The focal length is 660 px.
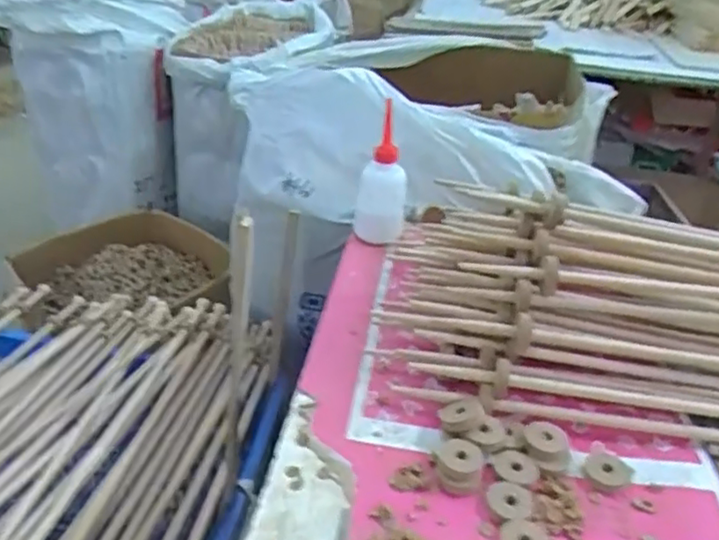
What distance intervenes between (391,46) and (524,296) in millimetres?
679

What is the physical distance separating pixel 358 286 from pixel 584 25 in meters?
1.64

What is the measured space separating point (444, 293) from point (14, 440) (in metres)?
0.57

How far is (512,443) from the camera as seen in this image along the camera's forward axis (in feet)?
1.76

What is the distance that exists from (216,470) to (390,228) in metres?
0.37

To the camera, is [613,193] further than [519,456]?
Yes

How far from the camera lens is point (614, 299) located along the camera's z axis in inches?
23.35

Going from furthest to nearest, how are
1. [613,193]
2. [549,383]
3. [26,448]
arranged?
1. [613,193]
2. [26,448]
3. [549,383]

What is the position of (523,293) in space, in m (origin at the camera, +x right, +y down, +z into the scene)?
(0.144, 0.020, 0.577)

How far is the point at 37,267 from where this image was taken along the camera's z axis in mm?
1475

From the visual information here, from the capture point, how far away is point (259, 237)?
98.2 centimetres

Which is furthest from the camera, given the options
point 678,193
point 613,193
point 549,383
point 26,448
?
point 678,193

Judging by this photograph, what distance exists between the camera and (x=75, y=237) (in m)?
1.42

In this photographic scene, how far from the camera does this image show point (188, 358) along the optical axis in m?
0.97

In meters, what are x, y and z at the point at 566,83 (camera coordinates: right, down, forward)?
(0.374, -0.337, 1.187)

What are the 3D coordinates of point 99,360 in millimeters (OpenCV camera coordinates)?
(-376, 130, 952)

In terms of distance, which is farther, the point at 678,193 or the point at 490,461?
the point at 678,193

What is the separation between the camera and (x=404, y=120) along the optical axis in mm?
874

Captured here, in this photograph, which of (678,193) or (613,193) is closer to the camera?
(613,193)

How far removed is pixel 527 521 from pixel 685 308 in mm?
259

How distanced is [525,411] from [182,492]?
43.6 cm

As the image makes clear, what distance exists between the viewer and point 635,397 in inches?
22.74

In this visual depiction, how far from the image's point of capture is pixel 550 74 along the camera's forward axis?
118.4 cm
